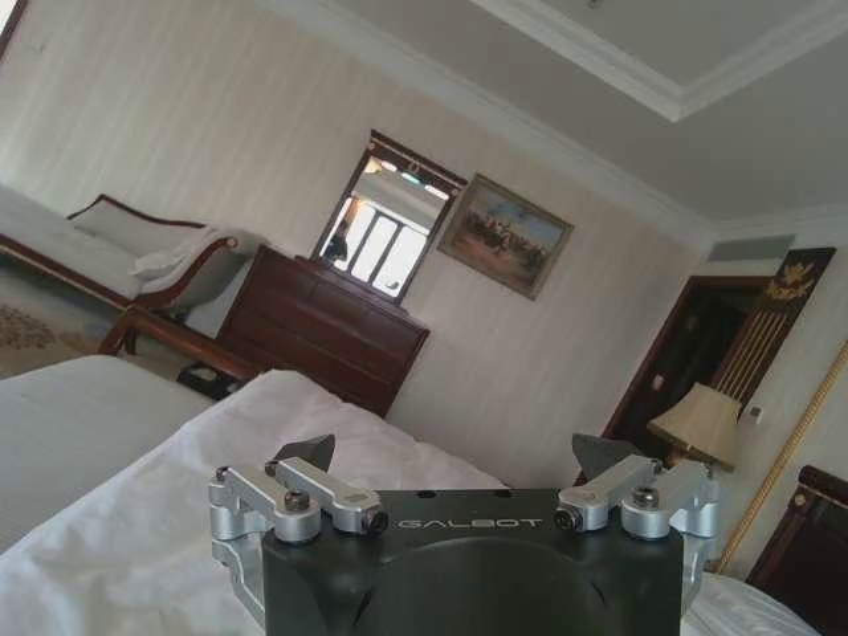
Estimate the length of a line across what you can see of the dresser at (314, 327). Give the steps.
Real span ≈ 115.2 cm
Edges: (240, 290), (406, 373)
Span in the image = √((406 − 240)² + (373 − 290)²) = 186 px
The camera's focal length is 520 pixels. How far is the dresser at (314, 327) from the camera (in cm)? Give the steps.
Depth = focal length × real span ÷ span in the image = 520 × 115.2 ÷ 186 = 322.1 cm
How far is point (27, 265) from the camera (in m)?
3.304
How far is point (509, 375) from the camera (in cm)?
384.0
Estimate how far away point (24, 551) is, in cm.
54.8
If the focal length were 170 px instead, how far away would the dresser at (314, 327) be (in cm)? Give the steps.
Depth = focal length × real span ÷ span in the image = 170 × 115.2 ÷ 186 = 105.3 cm
